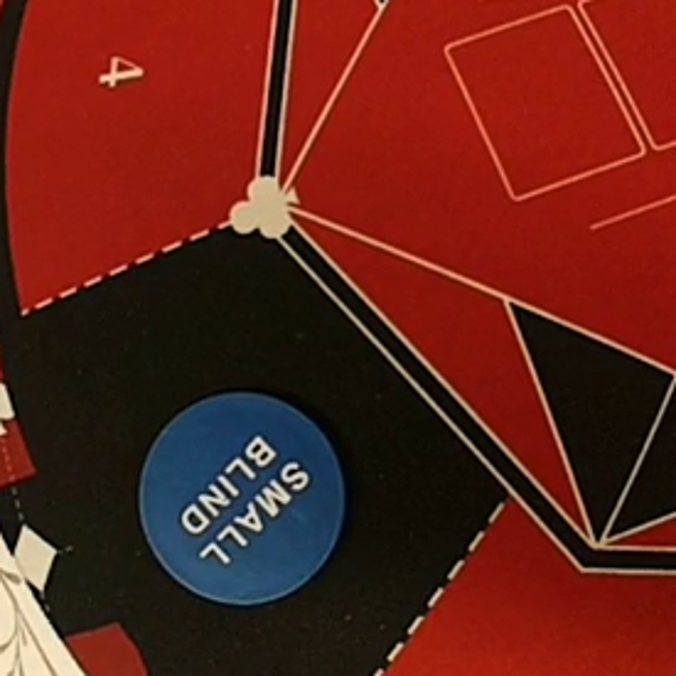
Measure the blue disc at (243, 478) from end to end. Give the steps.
Actual span ≈ 4.8 cm
Edge pixels: (243, 394), (243, 603)
Span in the image = 603 − 394 = 209 px
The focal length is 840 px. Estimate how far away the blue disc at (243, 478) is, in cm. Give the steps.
Distance from the camera = focal length × actual span ÷ span in the image = 840 × 4.8 ÷ 209 = 19.3 cm
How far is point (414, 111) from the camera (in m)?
0.197
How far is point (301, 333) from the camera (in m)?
0.195
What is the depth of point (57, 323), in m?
0.210
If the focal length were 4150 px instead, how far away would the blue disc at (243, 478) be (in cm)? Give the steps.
Distance from the camera = focal length × actual span ÷ span in the image = 4150 × 4.8 ÷ 209 = 95.3 cm
